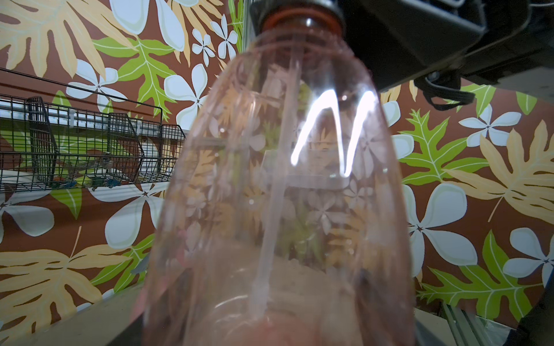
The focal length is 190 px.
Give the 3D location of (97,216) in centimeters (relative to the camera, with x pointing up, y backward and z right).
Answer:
(-10.1, -45.5, -41.8)

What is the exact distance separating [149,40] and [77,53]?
16.2 centimetres

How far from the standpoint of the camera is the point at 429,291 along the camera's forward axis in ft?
1.805

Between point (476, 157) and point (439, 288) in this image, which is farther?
point (439, 288)

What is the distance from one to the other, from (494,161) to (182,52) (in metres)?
0.876

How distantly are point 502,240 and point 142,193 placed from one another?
92.4cm

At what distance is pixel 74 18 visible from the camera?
0.383 metres

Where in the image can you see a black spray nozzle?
(257, 11)

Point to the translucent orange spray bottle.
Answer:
[282, 194]

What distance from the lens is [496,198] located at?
1.537ft

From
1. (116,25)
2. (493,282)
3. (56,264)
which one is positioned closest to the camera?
(56,264)

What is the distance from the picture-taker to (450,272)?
1.720ft

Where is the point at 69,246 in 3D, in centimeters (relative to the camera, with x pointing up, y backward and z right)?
(-15.3, -41.7, -44.5)

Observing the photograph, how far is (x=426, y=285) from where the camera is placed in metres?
0.553

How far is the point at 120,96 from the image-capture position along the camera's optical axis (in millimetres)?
462

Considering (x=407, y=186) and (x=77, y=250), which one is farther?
(x=407, y=186)

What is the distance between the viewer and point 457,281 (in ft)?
1.698

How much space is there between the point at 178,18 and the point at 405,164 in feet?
2.523

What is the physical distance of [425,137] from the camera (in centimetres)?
53.2
